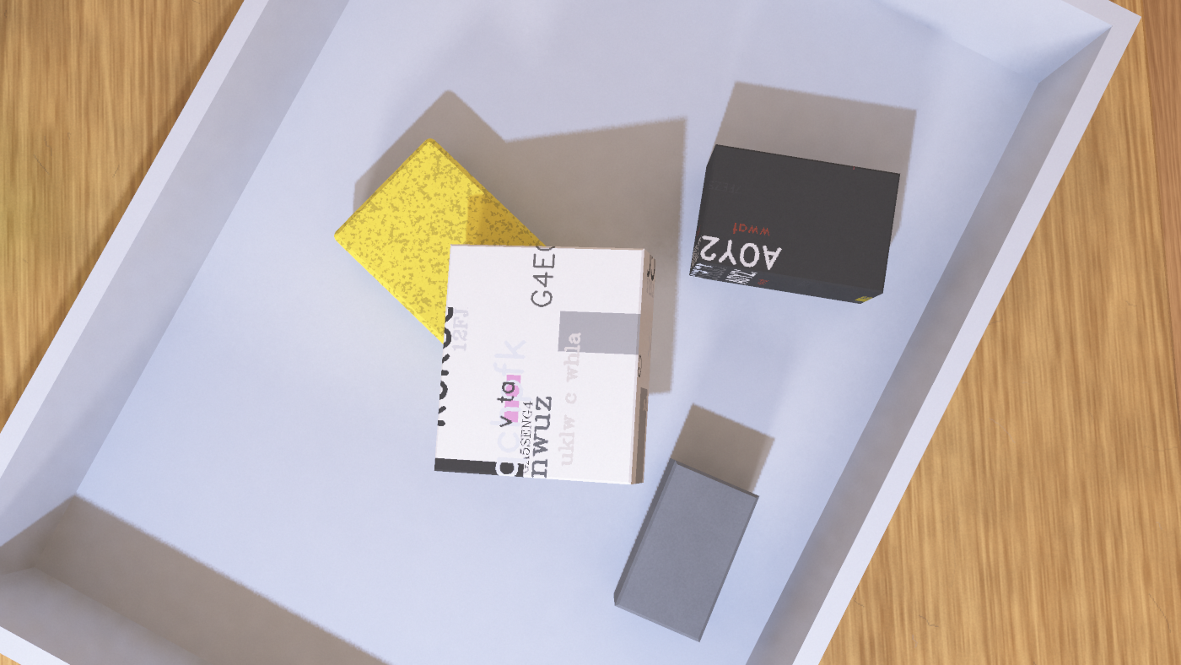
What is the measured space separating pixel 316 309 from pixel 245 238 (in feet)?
0.145

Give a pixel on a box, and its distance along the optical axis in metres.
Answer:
[795,224], 0.454 metres

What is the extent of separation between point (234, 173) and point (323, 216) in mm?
41

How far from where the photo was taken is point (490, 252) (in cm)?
43.0

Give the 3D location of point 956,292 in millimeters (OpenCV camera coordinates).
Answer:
(144, -16, 453)

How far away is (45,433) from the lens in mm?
433

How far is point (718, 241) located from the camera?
45.3 cm

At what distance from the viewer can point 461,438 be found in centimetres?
42.5

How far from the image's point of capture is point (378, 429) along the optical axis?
0.489m

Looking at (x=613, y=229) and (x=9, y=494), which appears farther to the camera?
(x=613, y=229)

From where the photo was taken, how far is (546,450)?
41.8 centimetres

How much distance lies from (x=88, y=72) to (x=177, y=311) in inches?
4.52

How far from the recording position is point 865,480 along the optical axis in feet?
1.446

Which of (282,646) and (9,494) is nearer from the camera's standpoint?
(9,494)

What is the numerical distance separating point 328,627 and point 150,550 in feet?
0.270

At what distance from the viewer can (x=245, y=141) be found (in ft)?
1.553

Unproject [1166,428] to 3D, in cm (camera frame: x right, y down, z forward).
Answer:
(24.6, 4.1, 49.0)

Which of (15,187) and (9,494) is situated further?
(15,187)
